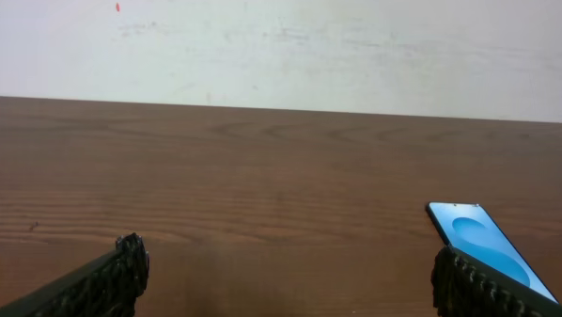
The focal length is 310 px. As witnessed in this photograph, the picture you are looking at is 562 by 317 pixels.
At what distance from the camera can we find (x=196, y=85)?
584mm

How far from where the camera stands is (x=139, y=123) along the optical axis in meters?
0.53

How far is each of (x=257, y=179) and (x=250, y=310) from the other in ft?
0.62

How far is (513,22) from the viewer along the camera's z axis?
57.2 centimetres

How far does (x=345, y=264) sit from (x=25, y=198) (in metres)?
0.36

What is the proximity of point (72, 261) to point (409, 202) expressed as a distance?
383 millimetres

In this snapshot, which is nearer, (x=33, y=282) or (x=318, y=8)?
(x=33, y=282)

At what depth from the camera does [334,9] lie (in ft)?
1.75

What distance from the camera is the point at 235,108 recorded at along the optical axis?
0.61 m

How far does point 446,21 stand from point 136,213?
0.61 metres

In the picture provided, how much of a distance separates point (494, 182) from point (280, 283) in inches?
14.86

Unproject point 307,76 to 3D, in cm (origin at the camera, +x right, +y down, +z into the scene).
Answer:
(5.3, -15.9, 59.4)

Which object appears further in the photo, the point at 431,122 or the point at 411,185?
the point at 431,122

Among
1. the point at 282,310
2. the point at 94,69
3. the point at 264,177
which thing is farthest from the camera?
the point at 94,69

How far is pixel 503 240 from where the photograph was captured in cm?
33.8

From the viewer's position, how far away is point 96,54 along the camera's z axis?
1.774 feet

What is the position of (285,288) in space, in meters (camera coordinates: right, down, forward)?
(0.004, 0.120, 0.282)

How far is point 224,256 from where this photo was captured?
30.7 cm

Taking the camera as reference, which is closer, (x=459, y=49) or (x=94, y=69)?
(x=94, y=69)

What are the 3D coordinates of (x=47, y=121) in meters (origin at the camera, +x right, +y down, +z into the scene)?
(-0.383, -0.060, 0.508)

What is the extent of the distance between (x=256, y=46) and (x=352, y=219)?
0.36 meters

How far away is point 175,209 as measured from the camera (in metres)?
0.36

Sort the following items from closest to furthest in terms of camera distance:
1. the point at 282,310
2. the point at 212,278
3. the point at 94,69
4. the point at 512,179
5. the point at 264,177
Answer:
the point at 282,310
the point at 212,278
the point at 264,177
the point at 512,179
the point at 94,69
